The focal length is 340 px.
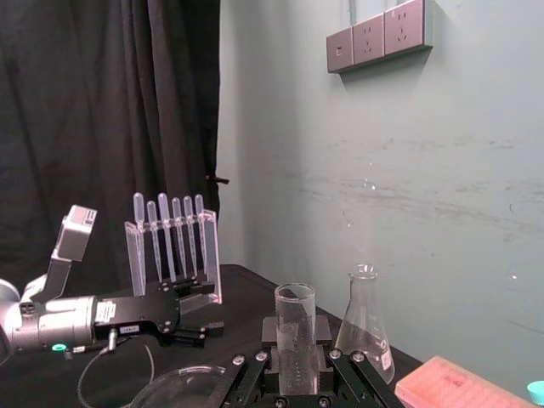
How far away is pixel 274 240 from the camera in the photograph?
1.247 meters

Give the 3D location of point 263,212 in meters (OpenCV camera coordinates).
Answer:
(-0.040, 0.019, 1.283)

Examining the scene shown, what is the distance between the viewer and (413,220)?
753 millimetres

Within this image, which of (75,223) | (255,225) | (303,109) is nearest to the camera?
(75,223)

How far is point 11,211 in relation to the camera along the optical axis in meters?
1.049

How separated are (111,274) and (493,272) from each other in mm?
1160

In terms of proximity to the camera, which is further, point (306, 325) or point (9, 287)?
point (9, 287)

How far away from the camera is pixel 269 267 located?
4.310 feet

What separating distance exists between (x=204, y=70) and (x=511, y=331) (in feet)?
3.630

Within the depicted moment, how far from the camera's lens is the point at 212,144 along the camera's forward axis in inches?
49.17

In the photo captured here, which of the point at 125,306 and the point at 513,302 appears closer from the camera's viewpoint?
the point at 125,306

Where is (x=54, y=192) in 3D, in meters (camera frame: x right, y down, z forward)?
(-0.717, -0.047, 1.085)

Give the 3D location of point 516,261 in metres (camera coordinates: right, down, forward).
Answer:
(0.437, 0.098, 0.595)

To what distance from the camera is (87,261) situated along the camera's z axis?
1160 millimetres

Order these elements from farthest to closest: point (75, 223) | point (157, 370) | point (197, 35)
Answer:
1. point (197, 35)
2. point (157, 370)
3. point (75, 223)

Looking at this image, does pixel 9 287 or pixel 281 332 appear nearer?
pixel 281 332

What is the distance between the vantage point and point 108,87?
106.0cm

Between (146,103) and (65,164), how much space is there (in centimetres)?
36.7

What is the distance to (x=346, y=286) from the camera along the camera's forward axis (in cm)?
97.0

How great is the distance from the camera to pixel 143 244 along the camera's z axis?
0.583m

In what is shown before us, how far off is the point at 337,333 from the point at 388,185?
38.9cm

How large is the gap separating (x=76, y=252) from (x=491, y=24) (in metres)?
0.716

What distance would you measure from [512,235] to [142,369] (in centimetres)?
66.0
